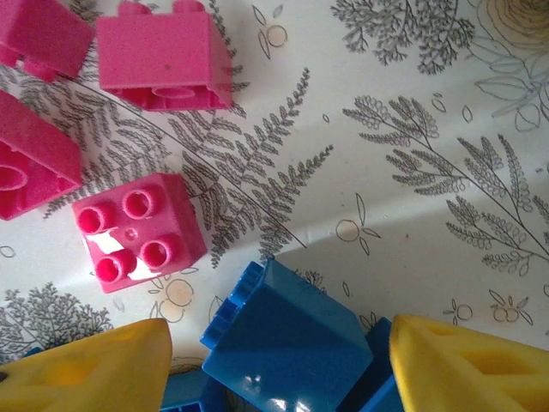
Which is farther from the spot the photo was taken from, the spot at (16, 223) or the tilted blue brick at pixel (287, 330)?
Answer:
The spot at (16, 223).
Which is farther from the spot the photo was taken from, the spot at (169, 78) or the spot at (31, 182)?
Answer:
The spot at (31, 182).
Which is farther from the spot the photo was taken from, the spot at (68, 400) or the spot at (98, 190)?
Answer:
The spot at (98, 190).
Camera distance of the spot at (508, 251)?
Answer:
Around 119 millimetres.
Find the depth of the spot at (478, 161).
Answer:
Around 117 millimetres.
